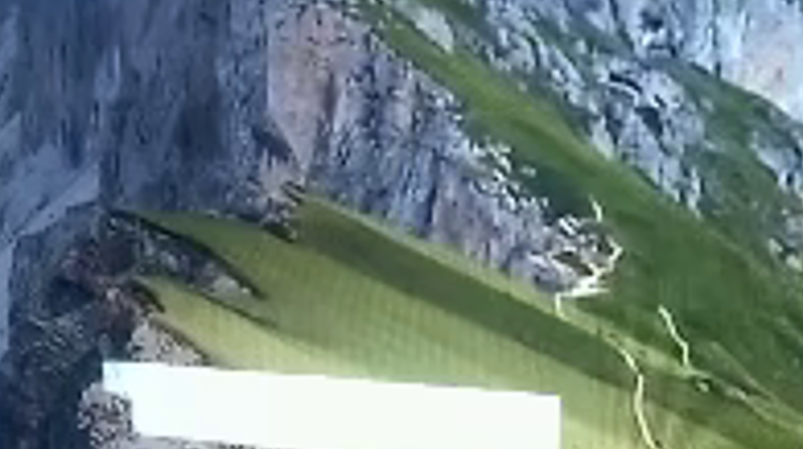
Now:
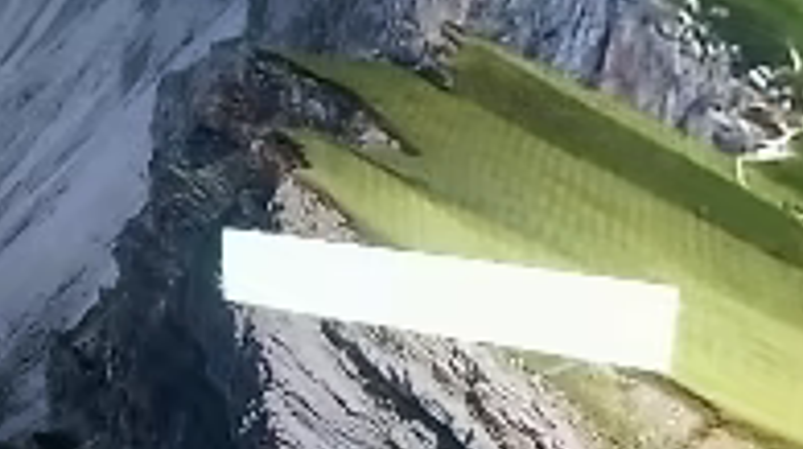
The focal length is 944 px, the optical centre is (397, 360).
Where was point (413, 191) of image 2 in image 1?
[264, 330]
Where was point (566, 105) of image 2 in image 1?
[400, 252]
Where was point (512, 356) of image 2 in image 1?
out of view
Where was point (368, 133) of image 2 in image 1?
[219, 281]
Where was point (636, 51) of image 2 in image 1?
[459, 206]
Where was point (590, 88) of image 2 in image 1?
[422, 238]
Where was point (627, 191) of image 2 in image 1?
[461, 326]
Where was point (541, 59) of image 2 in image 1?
[375, 214]
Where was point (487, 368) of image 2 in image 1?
out of view
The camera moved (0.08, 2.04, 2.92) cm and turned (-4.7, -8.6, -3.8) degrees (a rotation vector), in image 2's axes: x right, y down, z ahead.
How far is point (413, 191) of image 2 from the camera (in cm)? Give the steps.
Same point in image 1: (264, 330)
Lens distortion: small
Without the rotation = (264, 330) rotated by (4.7, 8.6, 3.8) degrees = (411, 249)
Shift in y = 249 − 191 = 58 px
Pixels from centre = 249 − 360 = -111 px
Depth = (focal length × move down − pixels from centre × move ahead) / shift = (944 × 2.04 − (-111) × 2.92) / 58 = (1925.76 − (-324.12)) / 58 = 2249.88 / 58 = 38.8 cm
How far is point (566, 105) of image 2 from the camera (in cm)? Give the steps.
Same point in image 1: (400, 252)
Lens distortion: small
Without the rotation = (400, 252) rotated by (4.7, 8.6, 3.8) degrees = (554, 176)
Shift in y = 176 − 105 = 71 px
Pixels from centre = 176 − 360 = -184 px
Depth = (focal length × move down − pixels from centre × move ahead) / shift = (944 × 2.04 − (-184) × 2.92) / 71 = (1925.76 − (-537.28)) / 71 = 2463.04 / 71 = 34.7 cm
